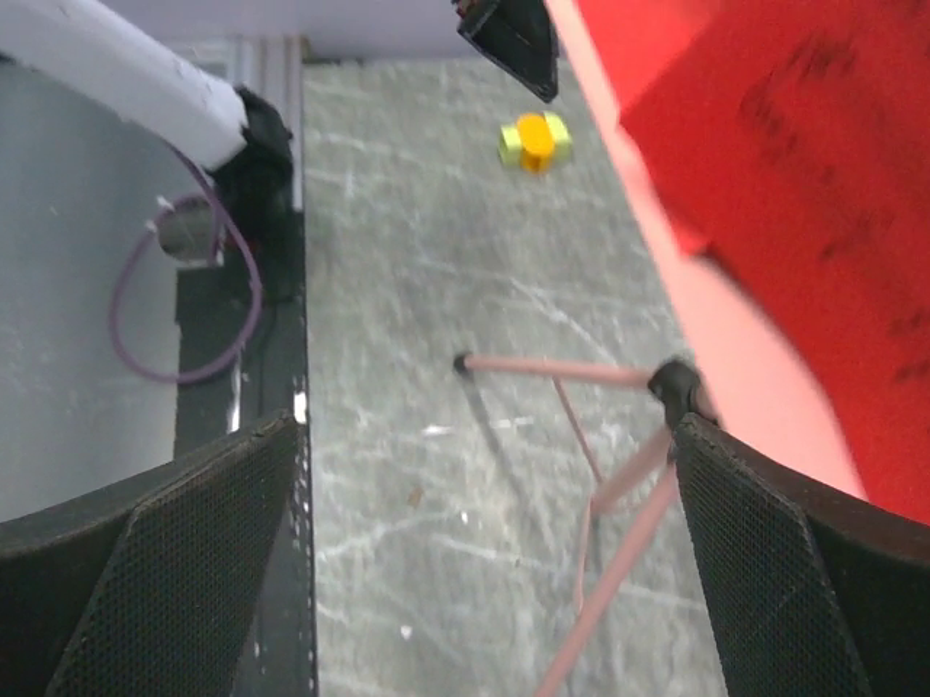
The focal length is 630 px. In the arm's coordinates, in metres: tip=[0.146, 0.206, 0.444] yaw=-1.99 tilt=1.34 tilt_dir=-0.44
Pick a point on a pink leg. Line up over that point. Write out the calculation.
Pink leg: pixel (661, 500)
Spot straight below the gripper: (453, 596)
Offset right in the picture ≈ 0.113 m
Offset up in the picture ≈ 0.032 m
Picture right, in the arm's axes = (cos(yaw), sin(yaw)) = (cos(-1.99), sin(-1.99)) = (-0.407, -0.913)
Picture up, in the arm's axes = (-sin(yaw), cos(yaw)) = (0.913, -0.407)
Move = offset right × picture right + offset up × picture up = 0.113 × (-0.407, -0.913) + 0.032 × (0.913, -0.407) = (-0.017, -0.116) m
New position = tip + move = (0.146, 0.206) + (-0.017, -0.116) = (0.129, 0.090) m
Length of the move = √((-0.017)² + (-0.116)²) = 0.117 m
Lined up already (within 0.02 m)? 0.117 ≥ 0.02, so no
